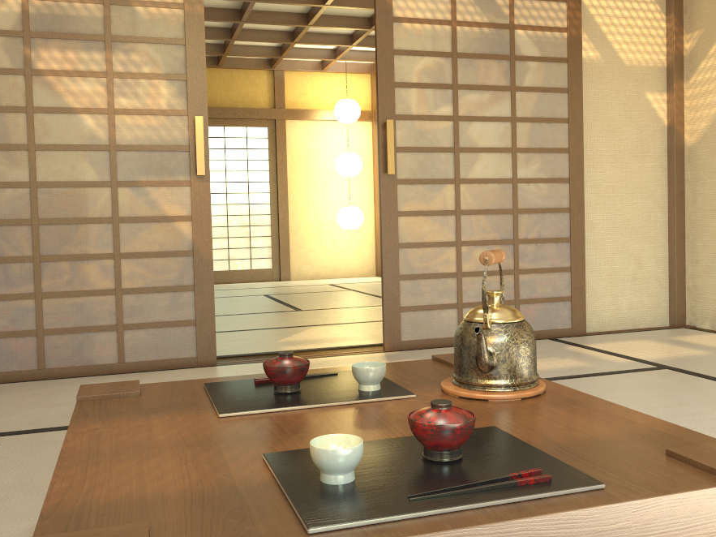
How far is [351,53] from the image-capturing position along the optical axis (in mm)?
9390

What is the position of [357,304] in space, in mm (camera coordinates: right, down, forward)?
(-8, 329, 6558)

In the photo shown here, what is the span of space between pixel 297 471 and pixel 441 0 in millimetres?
3597

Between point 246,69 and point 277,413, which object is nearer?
point 277,413

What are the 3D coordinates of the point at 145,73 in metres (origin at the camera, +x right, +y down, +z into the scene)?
(-1.07, -0.98, 3.60)

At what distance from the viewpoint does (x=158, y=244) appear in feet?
12.0

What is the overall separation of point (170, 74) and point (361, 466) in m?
3.05

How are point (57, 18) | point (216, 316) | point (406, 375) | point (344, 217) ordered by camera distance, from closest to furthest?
point (406, 375), point (57, 18), point (216, 316), point (344, 217)

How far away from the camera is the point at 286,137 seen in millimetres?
9913

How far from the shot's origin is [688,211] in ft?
15.4

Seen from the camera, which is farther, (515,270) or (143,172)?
(515,270)

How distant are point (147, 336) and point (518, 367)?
263 centimetres

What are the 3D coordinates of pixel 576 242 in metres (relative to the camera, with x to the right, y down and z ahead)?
(1.34, -0.16, 4.40)

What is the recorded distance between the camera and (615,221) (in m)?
4.61

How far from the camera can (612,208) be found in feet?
15.1

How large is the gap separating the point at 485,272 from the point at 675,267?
3.70 metres

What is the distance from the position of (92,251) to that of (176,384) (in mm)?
2143

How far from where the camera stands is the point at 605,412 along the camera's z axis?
1.32 meters

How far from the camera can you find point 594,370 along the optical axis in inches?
132

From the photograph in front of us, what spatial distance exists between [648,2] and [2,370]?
4.36 metres

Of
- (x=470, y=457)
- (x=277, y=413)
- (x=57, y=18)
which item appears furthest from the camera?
(x=57, y=18)

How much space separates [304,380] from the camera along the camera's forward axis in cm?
164

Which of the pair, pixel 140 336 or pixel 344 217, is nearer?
pixel 140 336
